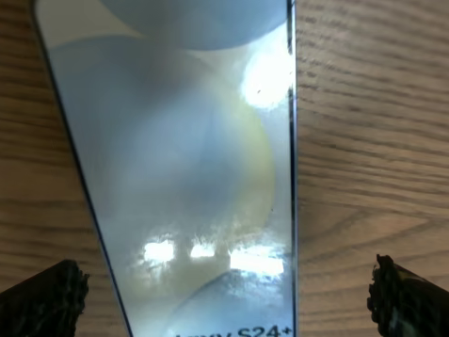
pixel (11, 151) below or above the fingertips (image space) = Above.
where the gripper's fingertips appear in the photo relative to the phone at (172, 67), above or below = Below.
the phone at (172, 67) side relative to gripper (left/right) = Left.
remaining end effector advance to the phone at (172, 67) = 2.4 centimeters.
